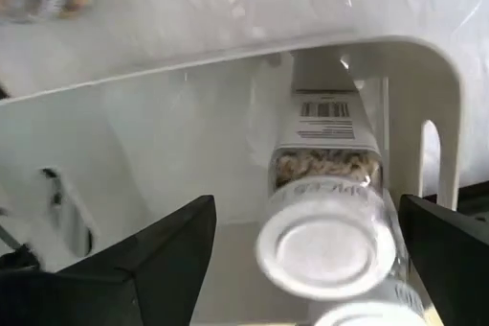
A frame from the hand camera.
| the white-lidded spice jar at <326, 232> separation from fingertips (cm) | 1.6 |
